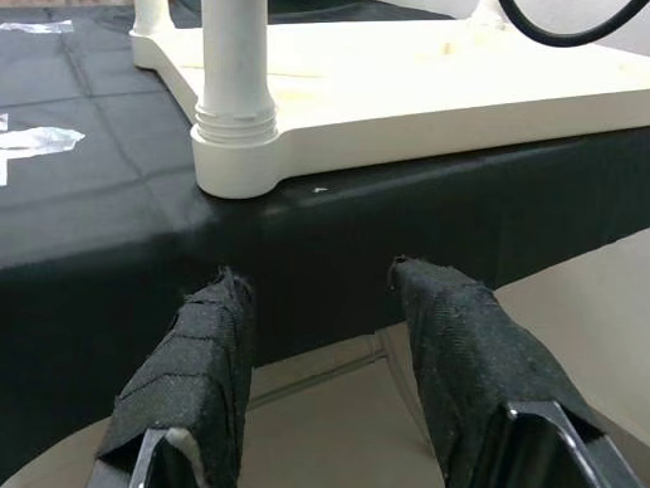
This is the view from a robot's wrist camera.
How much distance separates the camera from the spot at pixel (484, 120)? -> Approximately 37 centimeters
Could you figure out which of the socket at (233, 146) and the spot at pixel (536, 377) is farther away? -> The socket at (233, 146)
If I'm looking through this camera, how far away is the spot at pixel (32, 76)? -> Approximately 52 centimeters
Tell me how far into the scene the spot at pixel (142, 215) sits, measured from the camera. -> Approximately 30 centimeters
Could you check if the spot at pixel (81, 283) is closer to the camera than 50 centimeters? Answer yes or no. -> Yes
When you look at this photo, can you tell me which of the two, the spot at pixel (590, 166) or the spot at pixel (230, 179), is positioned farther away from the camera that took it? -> The spot at pixel (590, 166)
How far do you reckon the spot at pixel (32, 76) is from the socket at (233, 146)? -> Approximately 36 centimeters
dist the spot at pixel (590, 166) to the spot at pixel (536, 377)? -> Approximately 41 centimeters
